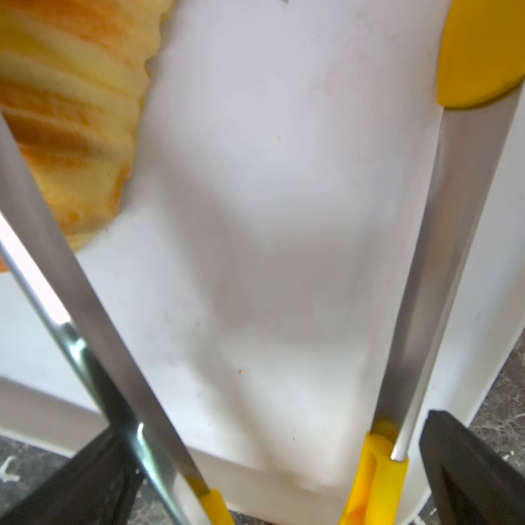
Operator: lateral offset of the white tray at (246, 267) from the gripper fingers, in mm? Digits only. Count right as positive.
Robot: -17
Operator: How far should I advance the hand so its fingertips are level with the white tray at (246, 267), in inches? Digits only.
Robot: 1.8
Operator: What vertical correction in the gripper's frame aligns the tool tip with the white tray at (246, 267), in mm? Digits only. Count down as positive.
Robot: -31
